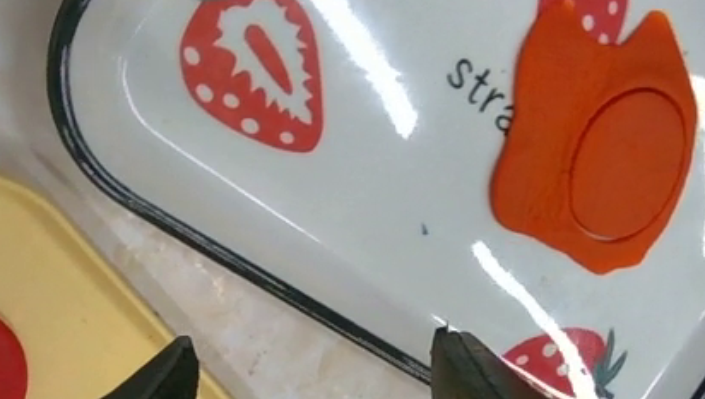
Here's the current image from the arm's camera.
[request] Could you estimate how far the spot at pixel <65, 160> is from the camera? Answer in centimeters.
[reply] 23 cm
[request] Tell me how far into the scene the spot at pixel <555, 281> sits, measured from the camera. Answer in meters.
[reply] 0.33 m
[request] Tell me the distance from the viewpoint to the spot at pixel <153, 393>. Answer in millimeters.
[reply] 107 mm
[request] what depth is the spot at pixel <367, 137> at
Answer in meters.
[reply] 0.27 m
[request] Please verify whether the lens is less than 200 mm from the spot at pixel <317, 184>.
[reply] Nope
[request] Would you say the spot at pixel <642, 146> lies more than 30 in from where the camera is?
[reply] Nope
